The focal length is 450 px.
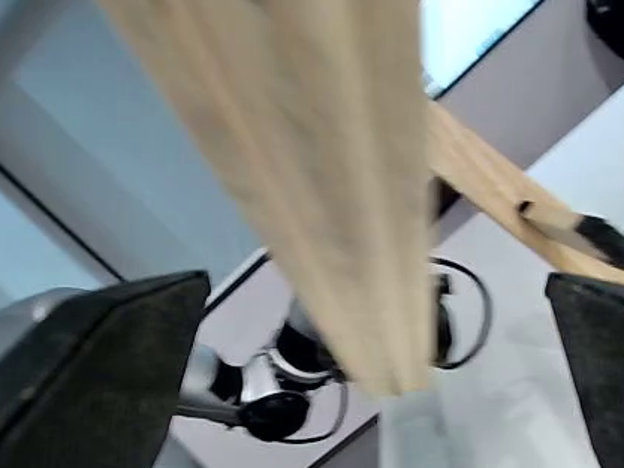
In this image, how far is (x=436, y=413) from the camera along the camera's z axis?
42.4 cm

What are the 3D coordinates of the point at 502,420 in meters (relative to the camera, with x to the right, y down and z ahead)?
(0.155, 0.153, 0.347)

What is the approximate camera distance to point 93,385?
6.4 cm

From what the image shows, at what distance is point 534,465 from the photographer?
28.7 centimetres

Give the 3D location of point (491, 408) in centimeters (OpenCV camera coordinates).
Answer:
(15.5, 15.1, 36.8)

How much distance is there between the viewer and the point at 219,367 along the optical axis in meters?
0.433

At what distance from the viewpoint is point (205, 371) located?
418 millimetres

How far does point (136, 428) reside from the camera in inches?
2.90

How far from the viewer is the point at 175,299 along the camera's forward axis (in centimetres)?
8.8

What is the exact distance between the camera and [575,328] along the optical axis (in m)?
0.083

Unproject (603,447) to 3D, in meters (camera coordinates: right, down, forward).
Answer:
(0.051, 0.038, 0.072)

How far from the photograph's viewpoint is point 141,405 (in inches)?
2.94
